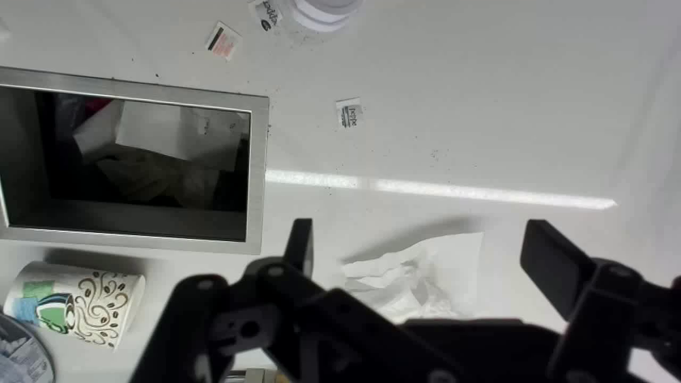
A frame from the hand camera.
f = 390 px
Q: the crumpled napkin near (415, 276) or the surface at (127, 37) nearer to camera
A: The surface at (127, 37).
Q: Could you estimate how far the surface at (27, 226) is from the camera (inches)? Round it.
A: 17 in.
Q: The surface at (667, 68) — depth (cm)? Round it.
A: 43 cm.
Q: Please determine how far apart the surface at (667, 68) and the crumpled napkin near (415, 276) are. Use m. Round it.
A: 0.36 m.
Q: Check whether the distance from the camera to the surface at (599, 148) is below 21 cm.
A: No.
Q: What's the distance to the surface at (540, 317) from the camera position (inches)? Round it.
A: 22 in.
